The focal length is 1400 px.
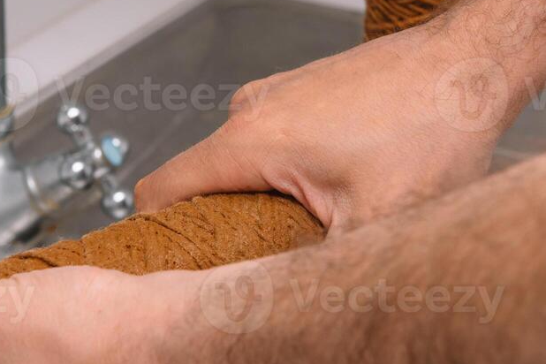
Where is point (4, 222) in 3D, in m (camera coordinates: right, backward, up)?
(-0.16, -0.82, -0.02)

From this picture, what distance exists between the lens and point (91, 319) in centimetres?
50

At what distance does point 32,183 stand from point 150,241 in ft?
0.97

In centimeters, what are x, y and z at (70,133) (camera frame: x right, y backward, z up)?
(-12, -83, 3)

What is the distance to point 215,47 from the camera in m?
1.07

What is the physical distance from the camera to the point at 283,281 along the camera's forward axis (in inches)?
18.5

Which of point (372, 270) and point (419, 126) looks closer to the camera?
point (372, 270)

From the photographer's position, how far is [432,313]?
16.6 inches

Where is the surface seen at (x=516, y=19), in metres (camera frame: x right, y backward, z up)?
(0.11, -0.64, 0.07)

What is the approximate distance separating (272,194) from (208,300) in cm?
13

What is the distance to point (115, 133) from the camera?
0.95m

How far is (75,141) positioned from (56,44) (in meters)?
0.18

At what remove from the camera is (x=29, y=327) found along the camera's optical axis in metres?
0.50

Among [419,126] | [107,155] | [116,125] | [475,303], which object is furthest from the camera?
[116,125]

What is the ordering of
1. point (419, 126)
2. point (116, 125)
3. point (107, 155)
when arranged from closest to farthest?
point (419, 126)
point (107, 155)
point (116, 125)

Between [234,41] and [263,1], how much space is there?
48 mm

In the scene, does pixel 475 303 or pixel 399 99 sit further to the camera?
pixel 399 99

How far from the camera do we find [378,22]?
32.8 inches

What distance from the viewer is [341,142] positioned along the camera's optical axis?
603mm

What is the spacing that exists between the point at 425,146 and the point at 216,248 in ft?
0.37

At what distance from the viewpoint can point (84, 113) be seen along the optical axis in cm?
83

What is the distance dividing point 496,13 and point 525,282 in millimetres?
269

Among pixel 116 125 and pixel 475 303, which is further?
pixel 116 125
